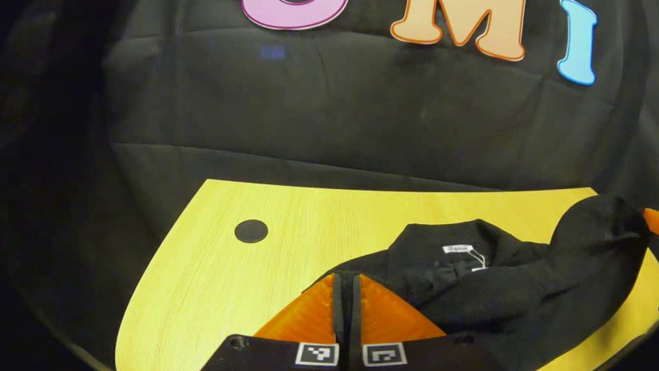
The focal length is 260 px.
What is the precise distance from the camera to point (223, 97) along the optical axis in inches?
20.56

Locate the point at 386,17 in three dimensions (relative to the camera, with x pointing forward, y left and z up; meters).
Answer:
(0.385, -0.107, 0.375)

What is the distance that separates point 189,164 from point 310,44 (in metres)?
0.47

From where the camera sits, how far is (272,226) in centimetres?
37.3

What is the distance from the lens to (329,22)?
16.01 inches

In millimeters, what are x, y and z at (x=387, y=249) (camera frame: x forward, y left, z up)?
(337, -79, -104)

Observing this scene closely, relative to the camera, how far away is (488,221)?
1.316 feet

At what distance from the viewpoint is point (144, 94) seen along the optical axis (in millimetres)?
505

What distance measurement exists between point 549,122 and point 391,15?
19.32 inches

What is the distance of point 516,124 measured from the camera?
0.48m

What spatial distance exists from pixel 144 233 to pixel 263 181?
538 mm

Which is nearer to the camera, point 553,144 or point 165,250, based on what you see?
point 165,250

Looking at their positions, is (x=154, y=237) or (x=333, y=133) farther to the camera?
(x=154, y=237)

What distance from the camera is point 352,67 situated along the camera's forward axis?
0.46 meters

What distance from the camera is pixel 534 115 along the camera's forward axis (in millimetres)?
447

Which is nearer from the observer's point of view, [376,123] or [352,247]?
[352,247]

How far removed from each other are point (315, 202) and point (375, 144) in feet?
0.77
